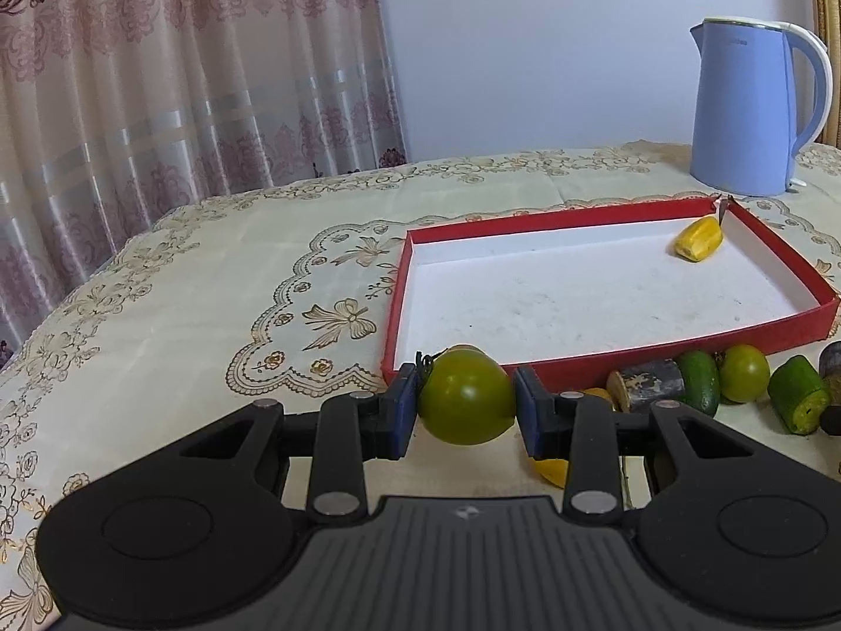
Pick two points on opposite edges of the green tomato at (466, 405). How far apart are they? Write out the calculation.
True span ≈ 3.1 cm
Opposite edges: (466, 347), (466, 445)
Apparent span = 445 − 347 = 98 px
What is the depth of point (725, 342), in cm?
22.5
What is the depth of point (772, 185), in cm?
47.3
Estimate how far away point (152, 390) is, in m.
0.275
